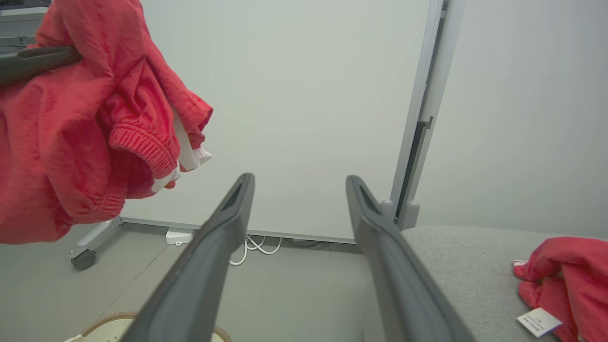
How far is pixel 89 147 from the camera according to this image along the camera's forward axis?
0.136 metres

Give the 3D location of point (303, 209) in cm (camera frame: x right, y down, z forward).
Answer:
(0.5, 13.3, 76.4)

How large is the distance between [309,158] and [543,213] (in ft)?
2.463

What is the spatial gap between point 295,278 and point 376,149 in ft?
1.539

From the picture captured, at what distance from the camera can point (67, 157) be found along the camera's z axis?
0.128 m

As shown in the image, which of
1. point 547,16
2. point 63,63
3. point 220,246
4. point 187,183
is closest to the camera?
point 220,246

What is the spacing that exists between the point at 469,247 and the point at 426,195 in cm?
36.5

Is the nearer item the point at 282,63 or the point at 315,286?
the point at 282,63

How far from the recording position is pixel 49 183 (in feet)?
0.430

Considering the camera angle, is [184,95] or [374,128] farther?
[374,128]

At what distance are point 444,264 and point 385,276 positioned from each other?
0.348 metres

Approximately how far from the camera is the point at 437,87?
0.586 m

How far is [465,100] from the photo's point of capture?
589 millimetres

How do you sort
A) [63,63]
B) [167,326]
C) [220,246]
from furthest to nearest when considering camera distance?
[63,63]
[220,246]
[167,326]

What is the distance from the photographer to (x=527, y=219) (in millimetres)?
702

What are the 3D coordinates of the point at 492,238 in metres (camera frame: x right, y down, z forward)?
(0.327, 0.119, 0.387)

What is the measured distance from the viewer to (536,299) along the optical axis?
0.249 meters

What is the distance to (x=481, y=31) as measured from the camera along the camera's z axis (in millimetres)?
524

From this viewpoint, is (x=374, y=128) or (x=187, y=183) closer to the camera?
(x=374, y=128)

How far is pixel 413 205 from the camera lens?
719 mm

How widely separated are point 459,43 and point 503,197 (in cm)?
47.1

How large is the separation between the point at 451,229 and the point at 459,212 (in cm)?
36.0

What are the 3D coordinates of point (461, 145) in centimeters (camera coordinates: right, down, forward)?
(44.2, -6.5, 63.5)
